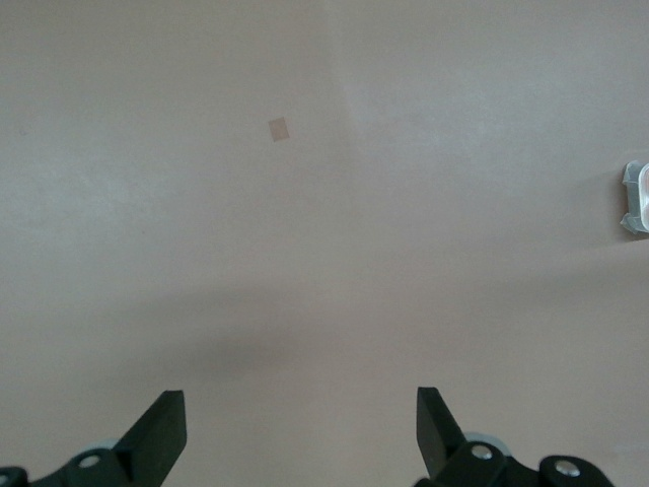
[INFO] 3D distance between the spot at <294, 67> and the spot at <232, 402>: 50.1 centimeters
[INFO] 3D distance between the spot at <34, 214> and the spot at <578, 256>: 80.0 centimeters
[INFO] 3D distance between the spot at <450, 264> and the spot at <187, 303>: 39.4 centimeters
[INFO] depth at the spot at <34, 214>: 57.6 centimeters
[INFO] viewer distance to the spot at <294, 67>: 54.6 centimeters
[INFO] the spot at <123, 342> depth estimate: 59.4 centimeters
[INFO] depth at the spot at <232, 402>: 60.0 centimeters
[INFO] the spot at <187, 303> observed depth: 58.5 centimeters
